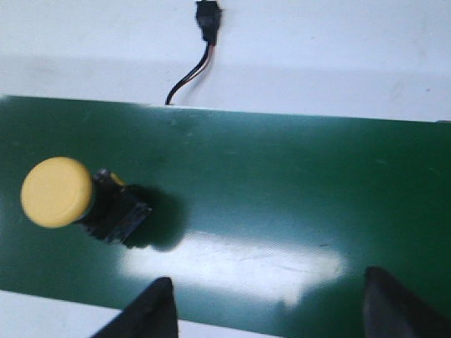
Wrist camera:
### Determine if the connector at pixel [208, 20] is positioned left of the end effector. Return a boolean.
True

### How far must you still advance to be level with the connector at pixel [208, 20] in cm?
30.2 centimetres.

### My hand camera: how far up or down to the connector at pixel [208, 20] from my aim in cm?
Up: 8.5 centimetres.

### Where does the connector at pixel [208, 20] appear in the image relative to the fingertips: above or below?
Above.

